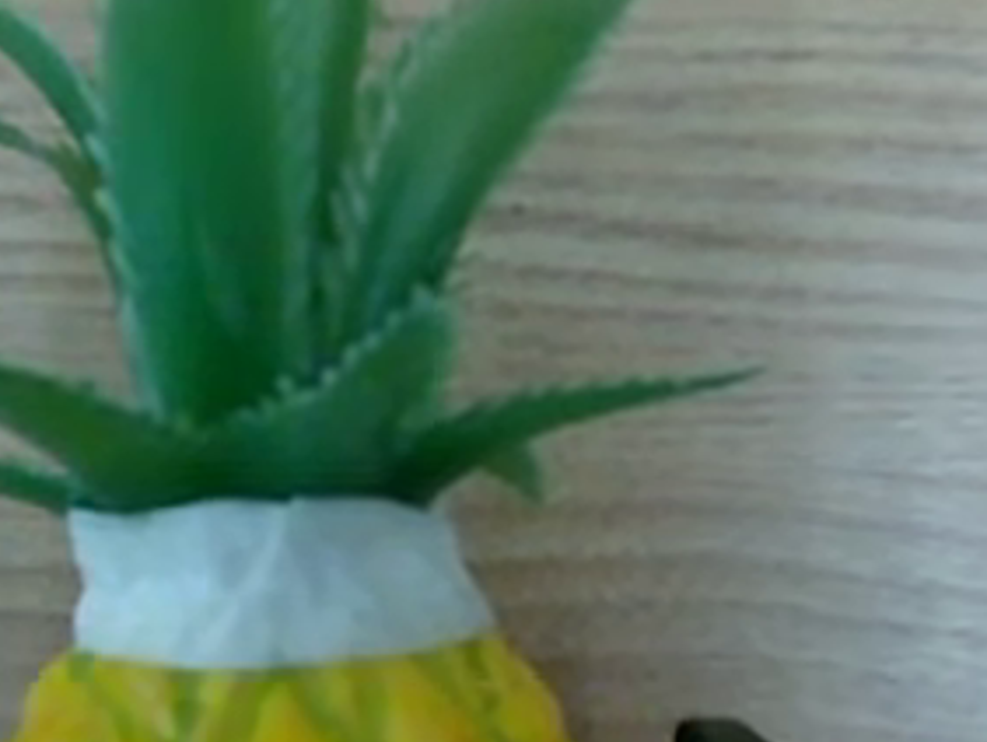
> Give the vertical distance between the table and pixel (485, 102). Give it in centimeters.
Approximately 5.4cm
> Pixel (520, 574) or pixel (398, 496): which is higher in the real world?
Pixel (398, 496)
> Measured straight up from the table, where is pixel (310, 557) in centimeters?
Approximately 5.4cm
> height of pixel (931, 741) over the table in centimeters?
Approximately 0.0cm
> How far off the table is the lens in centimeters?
Approximately 14.9cm
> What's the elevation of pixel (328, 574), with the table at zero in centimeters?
Approximately 5.3cm
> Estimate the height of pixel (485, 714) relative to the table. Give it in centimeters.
Approximately 4.7cm
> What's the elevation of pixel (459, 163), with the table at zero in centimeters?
Approximately 5.3cm
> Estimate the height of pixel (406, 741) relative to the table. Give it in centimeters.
Approximately 5.3cm
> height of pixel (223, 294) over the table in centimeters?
Approximately 5.7cm
